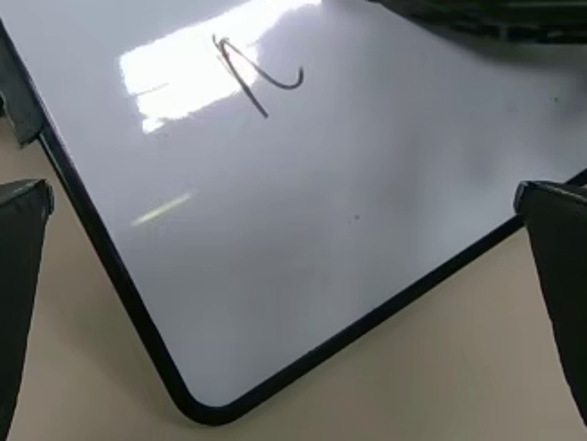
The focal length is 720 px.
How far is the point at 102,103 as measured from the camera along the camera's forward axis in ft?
0.605

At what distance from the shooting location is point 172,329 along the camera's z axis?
19.0 centimetres

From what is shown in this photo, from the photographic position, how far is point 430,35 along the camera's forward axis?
8.92 inches

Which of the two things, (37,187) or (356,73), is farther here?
(356,73)

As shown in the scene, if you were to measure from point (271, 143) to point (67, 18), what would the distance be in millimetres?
66

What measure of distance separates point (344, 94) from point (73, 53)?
0.264 feet

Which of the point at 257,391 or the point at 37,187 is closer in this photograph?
the point at 37,187

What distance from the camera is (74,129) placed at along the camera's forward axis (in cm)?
18.1

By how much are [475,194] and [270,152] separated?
0.070 m

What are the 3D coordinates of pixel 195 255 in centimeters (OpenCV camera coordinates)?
(-2.7, 0.9, 19.3)

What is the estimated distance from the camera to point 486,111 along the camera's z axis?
23.4cm

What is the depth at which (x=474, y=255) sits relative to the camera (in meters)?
0.228

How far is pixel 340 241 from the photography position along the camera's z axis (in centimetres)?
21.1

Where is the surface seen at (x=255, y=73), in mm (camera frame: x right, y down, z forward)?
(-11, -43, 203)

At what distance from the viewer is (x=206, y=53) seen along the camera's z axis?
197 mm

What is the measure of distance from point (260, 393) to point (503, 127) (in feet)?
0.377

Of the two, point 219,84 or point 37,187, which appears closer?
point 37,187

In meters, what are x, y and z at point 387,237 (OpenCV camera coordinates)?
(0.027, 0.005, 0.217)

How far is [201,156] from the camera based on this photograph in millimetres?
195

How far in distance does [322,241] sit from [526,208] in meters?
0.102

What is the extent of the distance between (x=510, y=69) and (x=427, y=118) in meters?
0.037
